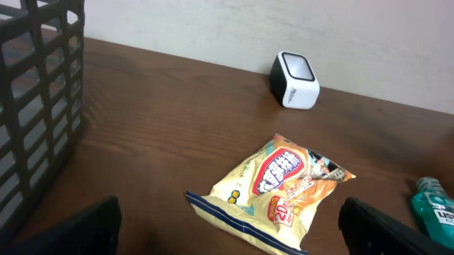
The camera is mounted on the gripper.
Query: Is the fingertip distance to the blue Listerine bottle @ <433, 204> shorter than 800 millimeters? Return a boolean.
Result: true
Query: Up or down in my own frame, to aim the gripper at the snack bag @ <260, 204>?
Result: For pointing at the snack bag @ <260, 204>, the required vertical shift in the gripper frame is down.
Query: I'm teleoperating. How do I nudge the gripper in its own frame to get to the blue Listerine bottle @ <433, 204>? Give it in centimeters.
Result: Move the gripper 30.1 centimeters right, 17.6 centimeters down and 18.2 centimeters forward.
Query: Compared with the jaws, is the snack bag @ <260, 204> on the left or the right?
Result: Should be right.
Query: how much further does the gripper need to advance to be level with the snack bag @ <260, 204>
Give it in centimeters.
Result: Around 12.0 centimeters forward.
